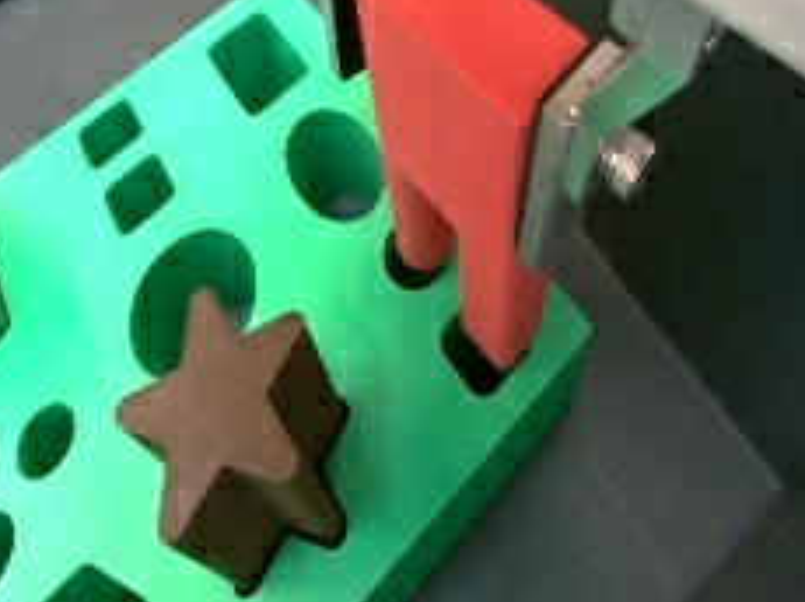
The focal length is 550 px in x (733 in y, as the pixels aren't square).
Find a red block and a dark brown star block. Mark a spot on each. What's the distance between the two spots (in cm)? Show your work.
Red block: pixel (463, 61), depth ≈ 11.6 cm
Dark brown star block: pixel (246, 428), depth ≈ 14.6 cm
Offset in the image plane ≈ 8.7 cm
Depth offset = 14.6 - 11.6 = 3.0 cm
Total distance = √(offset in the image plane² + depth offset²) = √(8.7² + 3.0²) = 9.2 cm
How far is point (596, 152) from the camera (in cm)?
10.6
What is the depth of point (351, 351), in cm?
20.4
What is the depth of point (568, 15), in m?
0.247
